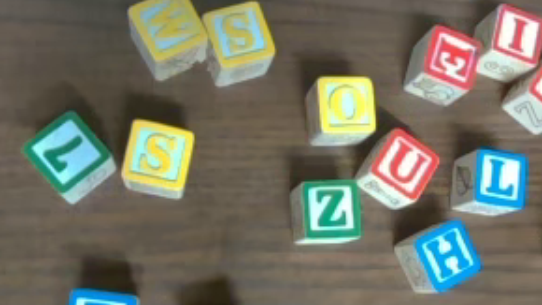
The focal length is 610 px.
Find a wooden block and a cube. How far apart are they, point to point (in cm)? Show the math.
Wooden block: at (169, 38), depth ≈ 30.0 cm
Cube: at (440, 257), depth ≈ 32.0 cm
Offset across the image ≈ 17.6 cm
Depth offset = 32.0 − 30.0 = 2.0 cm
Total distance = √(offset across the image² + depth offset²) = √(17.6² + 2.0²) = 17.7 cm
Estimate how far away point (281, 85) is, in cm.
34.2
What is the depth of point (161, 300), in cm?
31.6
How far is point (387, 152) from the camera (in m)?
0.32
